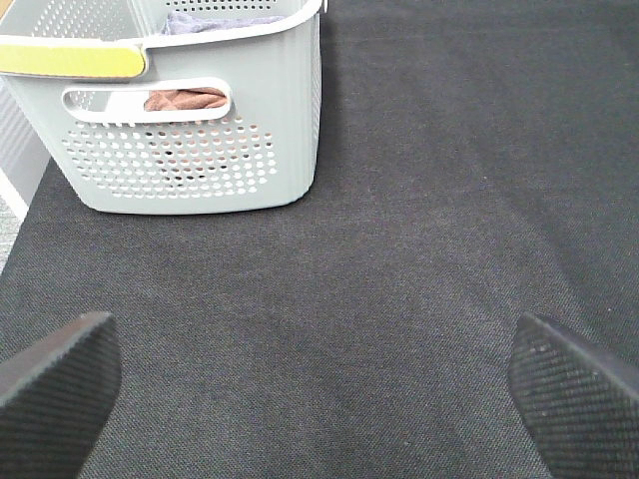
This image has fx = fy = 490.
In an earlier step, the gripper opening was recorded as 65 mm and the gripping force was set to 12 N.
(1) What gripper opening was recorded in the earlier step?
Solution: The recorded gripper opening was 65 mm.
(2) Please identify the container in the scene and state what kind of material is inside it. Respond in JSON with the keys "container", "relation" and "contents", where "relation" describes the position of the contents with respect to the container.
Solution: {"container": "light grey plastic basket", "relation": "in", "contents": "fabric"}
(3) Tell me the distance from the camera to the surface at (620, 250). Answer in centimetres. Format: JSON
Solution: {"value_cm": 41.4}
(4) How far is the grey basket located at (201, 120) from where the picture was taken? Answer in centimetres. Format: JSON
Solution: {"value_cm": 36.3}
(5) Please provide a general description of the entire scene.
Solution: A light grey plastic basket with perforated sides and pieces of fabric inside stands on a dark, woven-looking surface. A yellow piece is visible along the basket's upper edge. Two dark, ridged gripper fingers appear at the lower left and lower right, and most of the surface between and beyond them is empty.
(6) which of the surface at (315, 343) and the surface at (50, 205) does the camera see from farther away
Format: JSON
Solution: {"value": "surface at (50, 205)"}
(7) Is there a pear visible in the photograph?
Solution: No, there is no pear visible in the photograph.
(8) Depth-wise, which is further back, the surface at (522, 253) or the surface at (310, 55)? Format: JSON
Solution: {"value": "surface at (522, 253)"}
